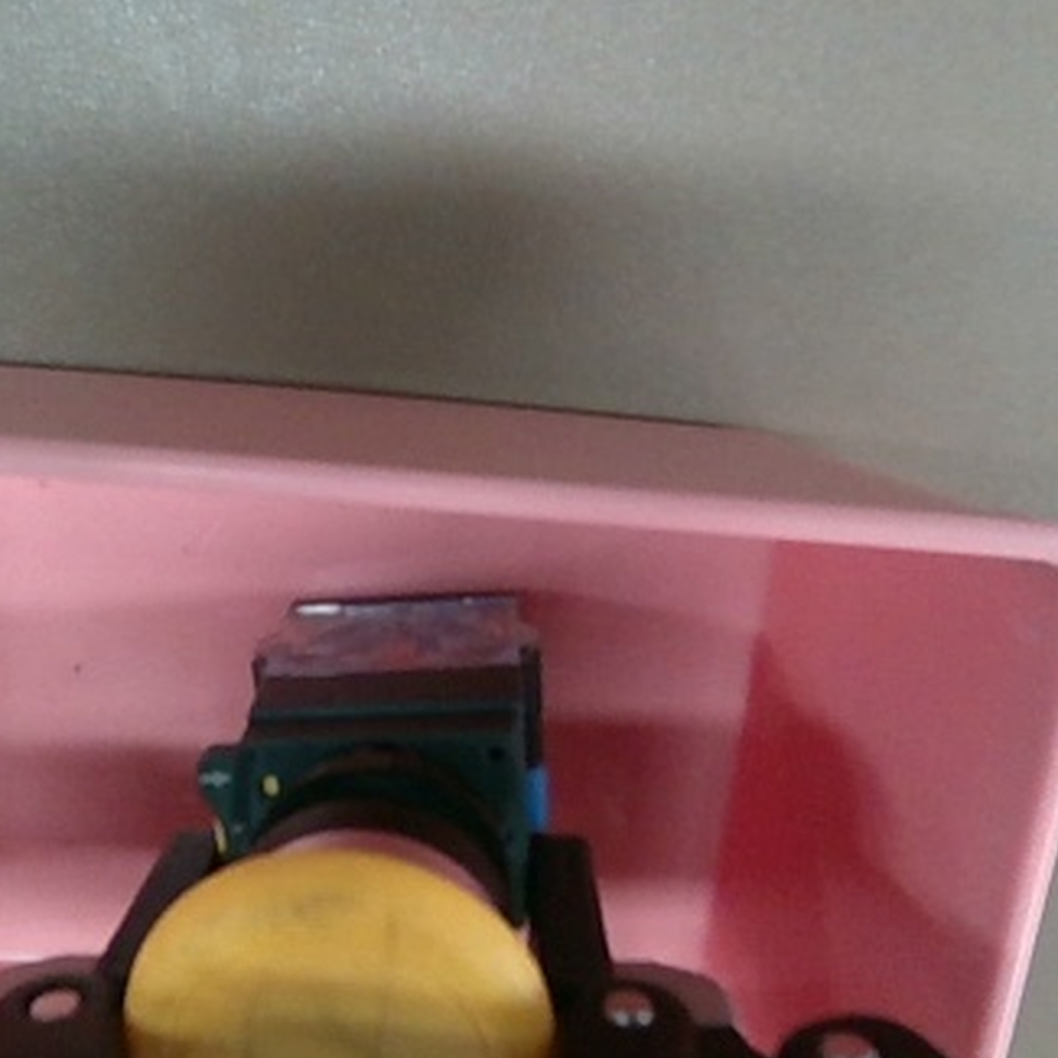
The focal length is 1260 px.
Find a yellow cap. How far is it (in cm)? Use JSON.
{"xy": [340, 1020], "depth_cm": 11.0}
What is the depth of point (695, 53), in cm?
16.9
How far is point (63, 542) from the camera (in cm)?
17.5
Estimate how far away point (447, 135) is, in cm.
16.9
